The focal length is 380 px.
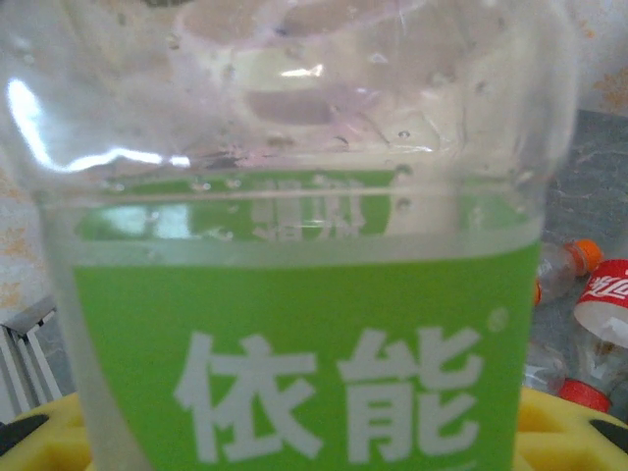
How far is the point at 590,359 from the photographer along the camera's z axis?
0.317m

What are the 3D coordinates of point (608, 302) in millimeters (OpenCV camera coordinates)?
(226, 55, 295)

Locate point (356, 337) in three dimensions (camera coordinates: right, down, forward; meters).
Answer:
(0.004, 0.010, 0.037)

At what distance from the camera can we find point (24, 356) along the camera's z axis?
56.8 centimetres

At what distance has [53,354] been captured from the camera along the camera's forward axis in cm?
54.4

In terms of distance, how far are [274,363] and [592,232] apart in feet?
1.505

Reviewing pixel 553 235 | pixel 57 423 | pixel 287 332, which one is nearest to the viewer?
pixel 287 332

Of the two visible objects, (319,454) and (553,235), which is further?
(553,235)

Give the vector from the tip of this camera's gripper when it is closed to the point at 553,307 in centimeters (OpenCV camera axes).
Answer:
(22.3, 3.6, 26.7)

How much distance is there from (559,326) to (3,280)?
760 millimetres

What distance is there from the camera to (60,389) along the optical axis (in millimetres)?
503

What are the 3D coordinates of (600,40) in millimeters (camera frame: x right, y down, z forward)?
(320, -218, 432)

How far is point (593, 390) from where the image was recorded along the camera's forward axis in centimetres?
27.6

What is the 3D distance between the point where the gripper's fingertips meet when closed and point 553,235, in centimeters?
40.0

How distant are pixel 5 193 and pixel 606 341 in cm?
75.0

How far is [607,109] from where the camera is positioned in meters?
0.477

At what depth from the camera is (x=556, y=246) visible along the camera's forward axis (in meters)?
0.359

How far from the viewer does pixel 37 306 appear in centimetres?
64.5

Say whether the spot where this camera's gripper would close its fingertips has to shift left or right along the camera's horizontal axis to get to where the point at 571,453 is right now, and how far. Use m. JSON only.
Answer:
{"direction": "right", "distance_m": 0.037}

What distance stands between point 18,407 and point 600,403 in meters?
0.647

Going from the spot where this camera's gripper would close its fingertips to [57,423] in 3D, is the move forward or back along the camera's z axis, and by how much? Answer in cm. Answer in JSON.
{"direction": "back", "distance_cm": 3.2}

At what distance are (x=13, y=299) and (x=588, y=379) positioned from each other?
77.7 centimetres

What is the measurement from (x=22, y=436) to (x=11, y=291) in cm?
71.7

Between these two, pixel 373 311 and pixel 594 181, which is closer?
pixel 373 311

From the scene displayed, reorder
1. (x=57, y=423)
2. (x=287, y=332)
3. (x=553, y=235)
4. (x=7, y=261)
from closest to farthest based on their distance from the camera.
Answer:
(x=287, y=332)
(x=57, y=423)
(x=553, y=235)
(x=7, y=261)

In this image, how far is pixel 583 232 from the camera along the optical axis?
39.7cm

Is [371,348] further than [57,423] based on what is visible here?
No
